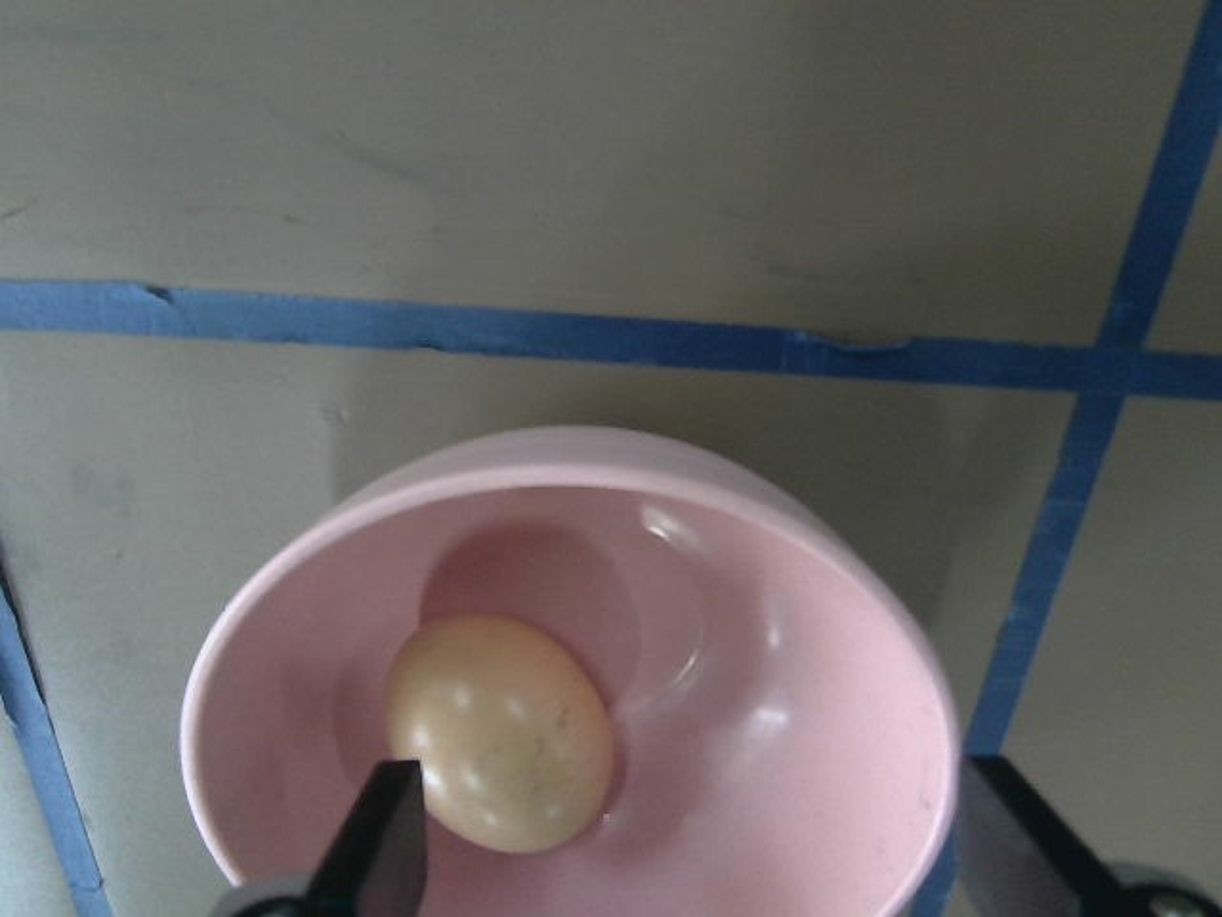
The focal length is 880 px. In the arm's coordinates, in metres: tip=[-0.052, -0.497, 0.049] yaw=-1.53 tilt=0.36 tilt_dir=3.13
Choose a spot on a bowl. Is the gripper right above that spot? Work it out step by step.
Bowl: pixel (766, 677)
Going straight down, the gripper lands at: (674, 645)
Gap right in the picture ≈ 0.020 m
Gap up in the picture ≈ -0.003 m
Picture right, in the arm's axes = (cos(yaw), sin(yaw)) = (cos(-1.53), sin(-1.53)) = (0.041, -0.999)
Picture up, in the arm's axes = (-sin(yaw), cos(yaw)) = (0.999, 0.041)
Move = gap right × picture right + gap up × picture up = 0.020 × (0.041, -0.999) + (-0.003) × (0.999, 0.041) = (-0.002, -0.020) m
New position = tip + move = (-0.052, -0.497) + (-0.002, -0.020) = (-0.054, -0.517) m
Distance to move = √((-0.002)² + (-0.020)²) = 0.02010 m
Lined up (within 0.02 m)? 0.02010 ≥ 0.02, so no
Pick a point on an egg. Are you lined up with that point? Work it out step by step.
Egg: pixel (493, 705)
Going straight down, the gripper lands at: (674, 645)
Gap right in the picture ≈ -0.037 m
Gap up in the picture ≈ -0.001 m
Picture right, in the arm's axes = (cos(yaw), sin(yaw)) = (cos(-1.53), sin(-1.53)) = (0.041, -0.999)
Picture up, in the arm's axes = (-sin(yaw), cos(yaw)) = (0.999, 0.041)
Move = gap right × picture right + gap up × picture up = -0.037 × (0.041, -0.999) + (-0.001) × (0.999, 0.041) = (-0.003, 0.037) m
New position = tip + move = (-0.052, -0.497) + (-0.003, 0.037) = (-0.055, -0.460) m
Distance to move = √((-0.003)² + 0.037²) = 0.037 m
Lined up (within 0.02 m)? 0.037 ≥ 0.02, so no
